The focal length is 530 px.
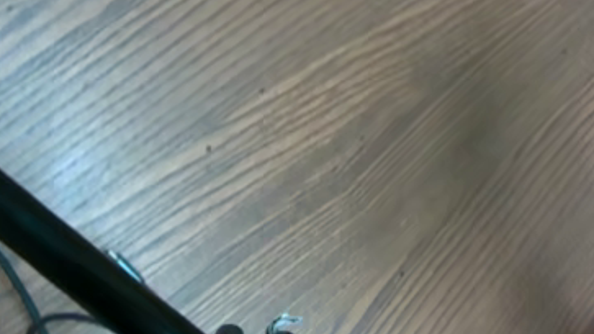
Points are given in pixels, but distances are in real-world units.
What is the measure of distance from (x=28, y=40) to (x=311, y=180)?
0.674 ft

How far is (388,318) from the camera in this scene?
40.6 cm

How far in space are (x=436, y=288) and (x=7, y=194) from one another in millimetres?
405

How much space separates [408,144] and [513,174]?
0.119m

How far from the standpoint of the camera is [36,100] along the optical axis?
302 millimetres

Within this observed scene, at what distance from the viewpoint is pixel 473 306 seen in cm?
44.7

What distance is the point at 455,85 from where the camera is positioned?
46.2 cm

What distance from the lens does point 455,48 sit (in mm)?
467

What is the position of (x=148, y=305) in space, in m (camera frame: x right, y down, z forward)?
(-0.019, 0.018, 0.068)

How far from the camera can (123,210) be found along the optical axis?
0.319m

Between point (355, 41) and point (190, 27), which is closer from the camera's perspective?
point (190, 27)

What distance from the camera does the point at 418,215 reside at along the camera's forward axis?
429mm

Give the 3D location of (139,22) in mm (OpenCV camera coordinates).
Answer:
(-101, -93, 335)

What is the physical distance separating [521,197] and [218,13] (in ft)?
1.024

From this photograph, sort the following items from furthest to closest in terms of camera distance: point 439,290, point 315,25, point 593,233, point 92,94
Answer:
point 593,233 → point 439,290 → point 315,25 → point 92,94

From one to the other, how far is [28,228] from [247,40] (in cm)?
32.3

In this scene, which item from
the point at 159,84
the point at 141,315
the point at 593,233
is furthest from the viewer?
the point at 593,233

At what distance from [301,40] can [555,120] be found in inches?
10.94

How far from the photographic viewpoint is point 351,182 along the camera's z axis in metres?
0.401

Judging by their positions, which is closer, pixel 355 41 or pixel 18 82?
pixel 18 82

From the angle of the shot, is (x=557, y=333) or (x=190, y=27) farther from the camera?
(x=557, y=333)

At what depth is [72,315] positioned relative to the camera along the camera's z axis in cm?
29.9

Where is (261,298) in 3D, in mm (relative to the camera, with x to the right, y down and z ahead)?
(-25, 89, 357)
